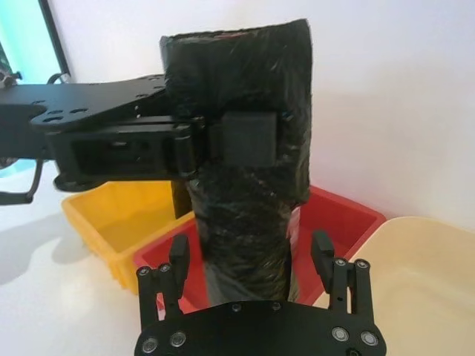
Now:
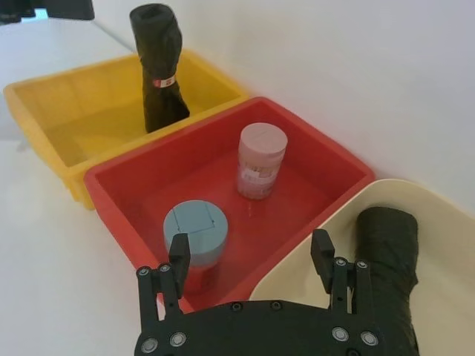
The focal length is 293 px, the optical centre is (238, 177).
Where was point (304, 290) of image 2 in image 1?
hidden
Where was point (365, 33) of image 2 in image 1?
[340, 108]
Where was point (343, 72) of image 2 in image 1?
[332, 139]
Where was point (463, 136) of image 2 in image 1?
[444, 167]
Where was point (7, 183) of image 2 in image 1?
[62, 283]
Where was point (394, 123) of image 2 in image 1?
[386, 170]
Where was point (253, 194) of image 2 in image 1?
hidden
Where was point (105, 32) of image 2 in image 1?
hidden
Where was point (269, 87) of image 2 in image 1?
hidden
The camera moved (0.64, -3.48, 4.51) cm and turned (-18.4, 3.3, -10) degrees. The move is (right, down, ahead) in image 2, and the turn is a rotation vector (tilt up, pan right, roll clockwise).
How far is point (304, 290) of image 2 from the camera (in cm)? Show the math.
Match in image 1: hidden, so can't triangulate
Depth: about 28.5 cm
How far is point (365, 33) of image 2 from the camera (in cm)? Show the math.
Match in image 1: (340, 108)
Lens distortion: small
Corrected for the turn = (340, 108) rotated by (18.4, -3.3, 10) degrees = (353, 21)
Shift in x = 353 - 365 = -12 px
Pixels from centre = 353 - 238 = 115 px
Depth = (focal length * move right - pixels from centre * move ahead) / shift = (293 * 0.64 - 115 * 4.51) / (-12) = (187.52 - 518.65) / (-12) = -331.13 / (-12) = 27.6 cm
